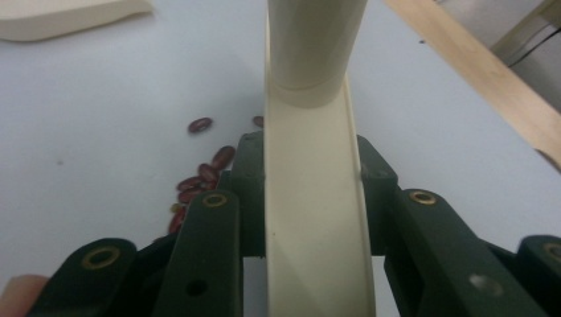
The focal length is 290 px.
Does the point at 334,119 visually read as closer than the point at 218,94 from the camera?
Yes

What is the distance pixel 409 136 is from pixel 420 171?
0.03m

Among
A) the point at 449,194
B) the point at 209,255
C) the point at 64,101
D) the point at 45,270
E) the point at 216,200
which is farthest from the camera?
the point at 449,194

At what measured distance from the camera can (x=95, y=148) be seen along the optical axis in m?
0.16

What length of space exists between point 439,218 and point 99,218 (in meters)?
0.15

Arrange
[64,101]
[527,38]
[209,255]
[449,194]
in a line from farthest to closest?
[527,38] > [449,194] > [64,101] > [209,255]

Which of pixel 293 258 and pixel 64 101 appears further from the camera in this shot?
pixel 64 101

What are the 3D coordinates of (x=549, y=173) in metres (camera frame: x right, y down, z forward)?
(0.207, 0.012, 0.220)

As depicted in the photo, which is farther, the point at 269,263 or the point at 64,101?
the point at 64,101

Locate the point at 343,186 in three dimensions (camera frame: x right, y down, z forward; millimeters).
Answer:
(18, 8, 80)

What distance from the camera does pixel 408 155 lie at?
198 mm

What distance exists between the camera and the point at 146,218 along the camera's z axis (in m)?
0.15

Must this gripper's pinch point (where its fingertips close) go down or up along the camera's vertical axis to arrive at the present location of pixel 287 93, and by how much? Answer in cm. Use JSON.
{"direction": "up", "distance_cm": 2.7}

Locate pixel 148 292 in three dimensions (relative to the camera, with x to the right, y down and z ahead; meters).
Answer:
(-0.028, 0.029, 0.062)

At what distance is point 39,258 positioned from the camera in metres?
0.13

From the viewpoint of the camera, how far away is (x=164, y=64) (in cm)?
18.9

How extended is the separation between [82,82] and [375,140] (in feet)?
0.62

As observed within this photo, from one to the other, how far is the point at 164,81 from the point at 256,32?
80 millimetres

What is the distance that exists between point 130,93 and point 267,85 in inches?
4.74

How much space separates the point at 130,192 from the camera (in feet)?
0.49

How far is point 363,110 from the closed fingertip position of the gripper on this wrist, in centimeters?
11.5

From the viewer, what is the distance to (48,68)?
6.70 inches

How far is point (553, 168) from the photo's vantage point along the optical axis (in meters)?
0.22

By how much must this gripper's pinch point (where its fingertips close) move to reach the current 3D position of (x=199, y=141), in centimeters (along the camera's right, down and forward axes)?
(-5.7, -1.6, 5.8)

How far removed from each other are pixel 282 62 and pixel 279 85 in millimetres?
11

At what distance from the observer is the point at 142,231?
0.14 metres

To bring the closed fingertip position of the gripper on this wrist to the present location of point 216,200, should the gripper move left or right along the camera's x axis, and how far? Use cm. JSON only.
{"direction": "left", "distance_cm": 2.6}
